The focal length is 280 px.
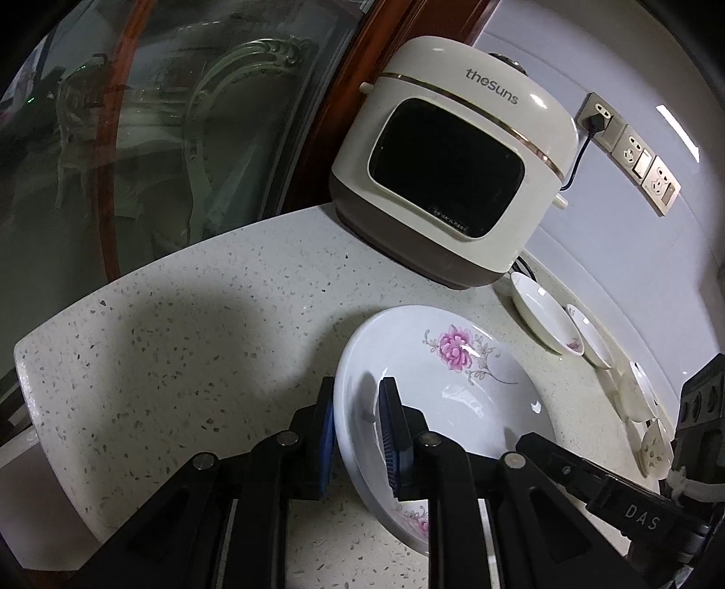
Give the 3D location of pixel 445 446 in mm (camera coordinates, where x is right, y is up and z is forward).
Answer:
(27, -41, 76)

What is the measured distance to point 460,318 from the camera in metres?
0.174

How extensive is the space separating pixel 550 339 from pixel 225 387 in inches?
12.30

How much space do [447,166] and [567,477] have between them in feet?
0.704

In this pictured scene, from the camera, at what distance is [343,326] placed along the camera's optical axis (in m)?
0.171

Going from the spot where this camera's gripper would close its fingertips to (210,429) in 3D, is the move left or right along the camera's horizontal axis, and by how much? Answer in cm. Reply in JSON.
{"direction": "left", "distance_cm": 5.9}

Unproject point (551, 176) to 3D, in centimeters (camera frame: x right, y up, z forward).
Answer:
(16.0, 11.2, 16.8)

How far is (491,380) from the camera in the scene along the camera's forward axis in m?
0.169

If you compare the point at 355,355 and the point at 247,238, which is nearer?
the point at 355,355

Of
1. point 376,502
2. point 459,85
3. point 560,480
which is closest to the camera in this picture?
point 376,502

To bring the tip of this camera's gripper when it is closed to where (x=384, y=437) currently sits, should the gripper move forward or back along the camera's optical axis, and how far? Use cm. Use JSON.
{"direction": "back", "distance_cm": 4.1}

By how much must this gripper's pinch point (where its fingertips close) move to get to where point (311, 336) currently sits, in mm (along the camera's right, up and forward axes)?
(-25, 21, 24)

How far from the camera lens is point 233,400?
0.109m

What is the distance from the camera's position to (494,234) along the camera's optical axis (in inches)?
7.82

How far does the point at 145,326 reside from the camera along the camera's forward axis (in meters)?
0.110

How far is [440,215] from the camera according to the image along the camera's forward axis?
19.7 cm

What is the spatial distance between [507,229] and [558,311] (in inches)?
9.70

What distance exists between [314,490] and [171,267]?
149 millimetres

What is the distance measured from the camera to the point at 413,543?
0.228 ft

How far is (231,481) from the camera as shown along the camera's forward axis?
0.063m

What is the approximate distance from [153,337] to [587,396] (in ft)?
1.411

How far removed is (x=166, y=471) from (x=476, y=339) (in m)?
0.188

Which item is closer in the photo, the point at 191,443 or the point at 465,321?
the point at 191,443

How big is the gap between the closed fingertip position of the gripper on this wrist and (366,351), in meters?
0.017

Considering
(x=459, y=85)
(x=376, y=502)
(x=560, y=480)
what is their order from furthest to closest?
(x=459, y=85) > (x=560, y=480) > (x=376, y=502)

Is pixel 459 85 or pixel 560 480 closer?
pixel 560 480

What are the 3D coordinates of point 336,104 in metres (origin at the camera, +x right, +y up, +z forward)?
(-0.029, 0.299, 0.320)
